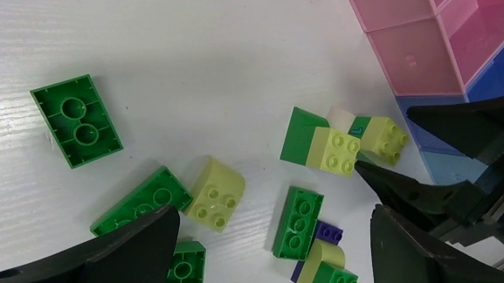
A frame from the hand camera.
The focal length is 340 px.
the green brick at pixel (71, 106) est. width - 3.1 cm
